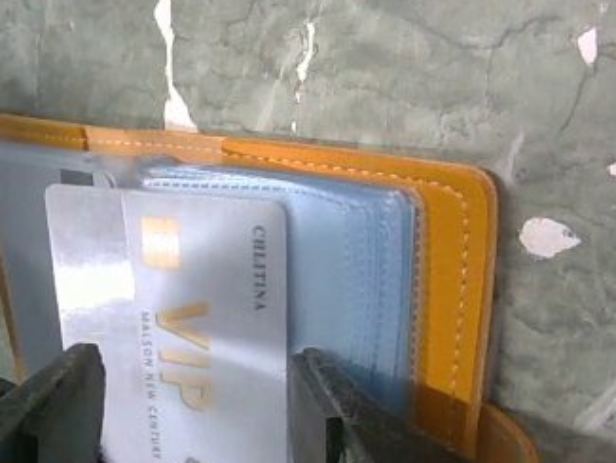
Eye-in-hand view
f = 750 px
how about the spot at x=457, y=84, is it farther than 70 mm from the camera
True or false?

True.

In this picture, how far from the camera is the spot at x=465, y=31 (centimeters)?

It's roughly 11.8 cm from the lens.

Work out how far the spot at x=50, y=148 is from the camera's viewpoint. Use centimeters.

Close to 18.2 cm.

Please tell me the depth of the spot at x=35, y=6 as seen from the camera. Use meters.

0.181 m.

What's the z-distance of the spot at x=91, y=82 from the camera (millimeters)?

176 mm, roughly.

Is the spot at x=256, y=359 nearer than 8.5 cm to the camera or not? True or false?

False.

